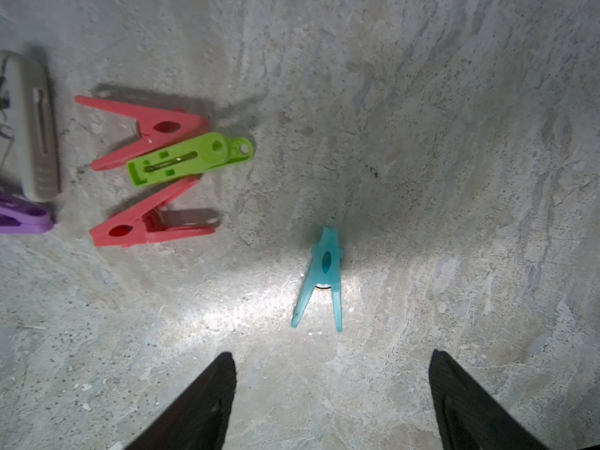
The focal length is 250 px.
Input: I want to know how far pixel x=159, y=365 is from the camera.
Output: I'd estimate 6.3 in.
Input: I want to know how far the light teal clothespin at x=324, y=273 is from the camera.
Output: I'd estimate 5.4 in.
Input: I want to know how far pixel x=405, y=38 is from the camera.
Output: I'd estimate 4.8 in.
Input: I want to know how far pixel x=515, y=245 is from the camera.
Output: I'd estimate 5.6 in.
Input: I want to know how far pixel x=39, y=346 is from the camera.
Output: I'd estimate 6.3 in.
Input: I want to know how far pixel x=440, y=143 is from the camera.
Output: I'd estimate 5.2 in.
